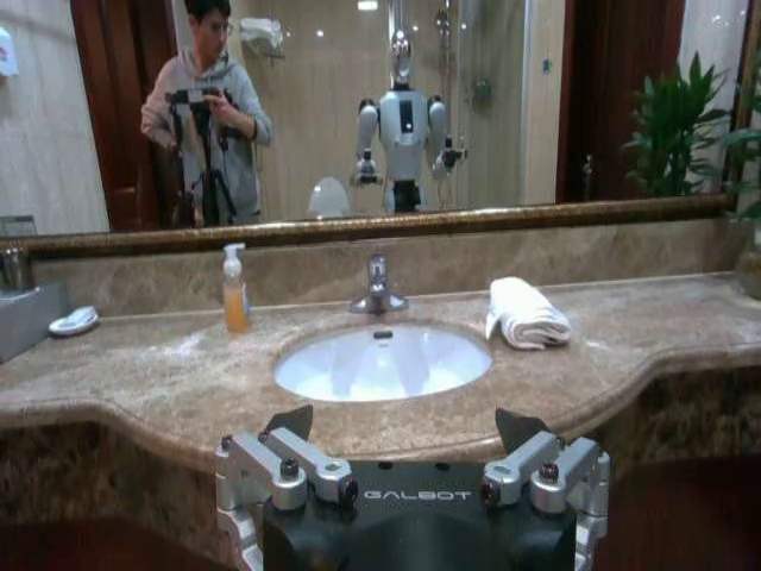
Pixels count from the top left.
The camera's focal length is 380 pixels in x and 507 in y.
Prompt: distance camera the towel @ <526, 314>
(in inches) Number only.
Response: 27.4

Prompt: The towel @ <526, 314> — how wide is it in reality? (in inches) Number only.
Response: 5.7

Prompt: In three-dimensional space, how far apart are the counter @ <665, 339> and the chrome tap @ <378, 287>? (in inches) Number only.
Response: 21.6

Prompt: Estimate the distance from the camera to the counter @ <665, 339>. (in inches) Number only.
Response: 27.8

